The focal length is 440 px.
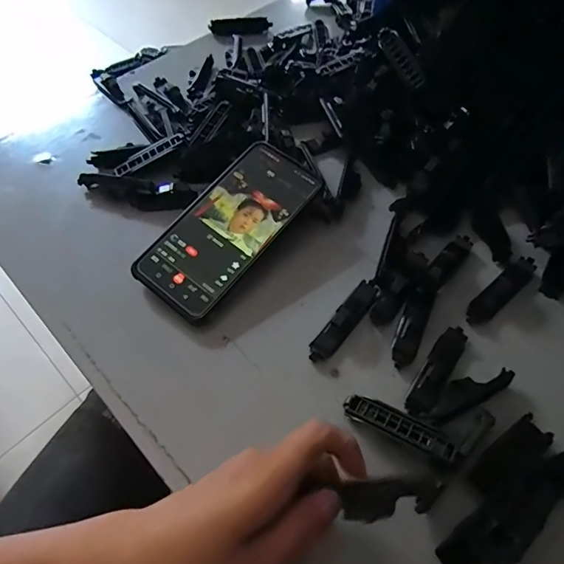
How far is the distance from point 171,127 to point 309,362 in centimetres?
28.9

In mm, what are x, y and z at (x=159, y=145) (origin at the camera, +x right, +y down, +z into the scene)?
(-120, -134, 430)

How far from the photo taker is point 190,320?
34.5 centimetres

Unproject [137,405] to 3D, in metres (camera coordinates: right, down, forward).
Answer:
(-0.103, 0.089, 0.313)

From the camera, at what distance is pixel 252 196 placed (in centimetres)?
38.2

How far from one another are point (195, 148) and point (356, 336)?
24.8 centimetres

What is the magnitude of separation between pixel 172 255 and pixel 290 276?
100 millimetres

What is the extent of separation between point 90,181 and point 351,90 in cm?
27.6

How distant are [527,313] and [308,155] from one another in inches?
9.66

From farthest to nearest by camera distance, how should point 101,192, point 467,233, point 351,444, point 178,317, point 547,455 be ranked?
point 101,192 → point 467,233 → point 178,317 → point 547,455 → point 351,444

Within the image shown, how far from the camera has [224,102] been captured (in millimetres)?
454

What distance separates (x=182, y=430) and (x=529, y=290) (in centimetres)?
29.5

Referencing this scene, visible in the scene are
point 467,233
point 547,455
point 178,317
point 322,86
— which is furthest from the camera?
point 322,86

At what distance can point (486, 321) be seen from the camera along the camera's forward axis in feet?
1.138

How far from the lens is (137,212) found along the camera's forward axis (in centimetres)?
40.6

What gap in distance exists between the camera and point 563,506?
266 mm

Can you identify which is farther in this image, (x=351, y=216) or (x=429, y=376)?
(x=351, y=216)

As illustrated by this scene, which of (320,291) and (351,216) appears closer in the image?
(320,291)

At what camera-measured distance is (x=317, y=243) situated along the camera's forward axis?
1.252 ft

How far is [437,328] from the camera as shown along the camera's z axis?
0.341 m

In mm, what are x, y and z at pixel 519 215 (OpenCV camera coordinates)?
(210, -59, 386)

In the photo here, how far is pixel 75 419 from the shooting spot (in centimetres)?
43.9

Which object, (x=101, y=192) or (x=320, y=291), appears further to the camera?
(x=101, y=192)
